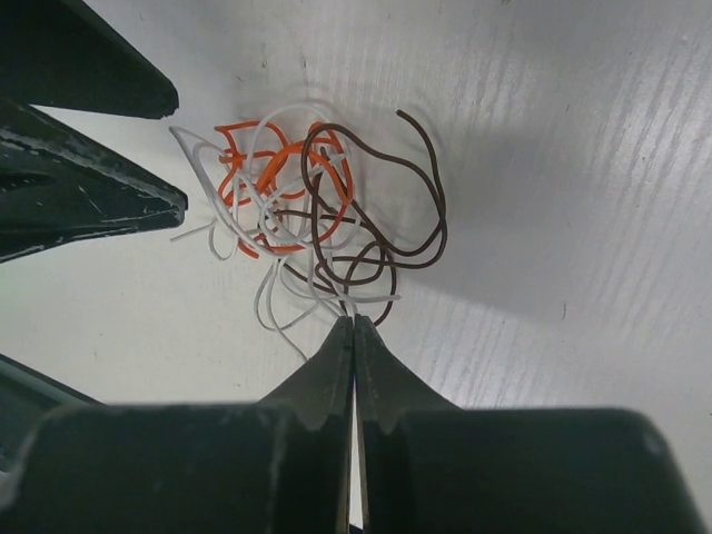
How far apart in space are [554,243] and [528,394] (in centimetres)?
6.3

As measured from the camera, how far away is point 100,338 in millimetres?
269

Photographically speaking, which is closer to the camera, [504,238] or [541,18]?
[541,18]

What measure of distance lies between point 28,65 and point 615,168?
0.573 ft

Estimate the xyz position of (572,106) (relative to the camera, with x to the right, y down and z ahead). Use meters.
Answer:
(0.064, -0.049, 0.127)

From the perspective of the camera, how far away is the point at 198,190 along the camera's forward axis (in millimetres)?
194

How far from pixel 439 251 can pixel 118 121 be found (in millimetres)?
157

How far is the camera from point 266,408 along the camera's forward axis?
34mm

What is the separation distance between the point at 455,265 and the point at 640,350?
0.068m

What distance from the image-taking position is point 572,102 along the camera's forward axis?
12.7 cm

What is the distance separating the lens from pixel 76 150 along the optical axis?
97 millimetres

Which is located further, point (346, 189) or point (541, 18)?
point (346, 189)

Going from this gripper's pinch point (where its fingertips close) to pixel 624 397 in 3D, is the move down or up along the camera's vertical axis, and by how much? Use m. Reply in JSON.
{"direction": "down", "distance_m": 0.027}

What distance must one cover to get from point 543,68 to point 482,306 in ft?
0.268

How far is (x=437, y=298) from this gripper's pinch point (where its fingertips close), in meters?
0.039

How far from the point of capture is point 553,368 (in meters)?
0.161

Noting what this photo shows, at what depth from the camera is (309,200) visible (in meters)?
0.174

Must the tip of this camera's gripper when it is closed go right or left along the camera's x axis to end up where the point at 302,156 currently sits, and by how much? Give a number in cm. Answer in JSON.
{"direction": "left", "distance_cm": 1.9}

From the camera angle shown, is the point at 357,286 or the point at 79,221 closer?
the point at 79,221

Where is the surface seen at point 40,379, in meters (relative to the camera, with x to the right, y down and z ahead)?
(-0.237, 0.080, 0.322)

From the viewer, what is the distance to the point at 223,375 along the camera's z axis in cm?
23.7

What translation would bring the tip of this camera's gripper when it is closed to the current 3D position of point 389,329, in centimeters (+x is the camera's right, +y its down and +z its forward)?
(1.5, 0.6, 3.4)

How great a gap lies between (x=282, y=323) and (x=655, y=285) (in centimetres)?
14.9

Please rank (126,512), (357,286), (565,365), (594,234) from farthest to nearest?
(357,286), (565,365), (594,234), (126,512)

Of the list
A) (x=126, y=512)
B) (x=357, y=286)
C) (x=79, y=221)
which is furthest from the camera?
(x=357, y=286)

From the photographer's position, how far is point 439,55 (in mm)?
136

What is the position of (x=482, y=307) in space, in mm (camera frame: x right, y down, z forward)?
(47, 13, 163)
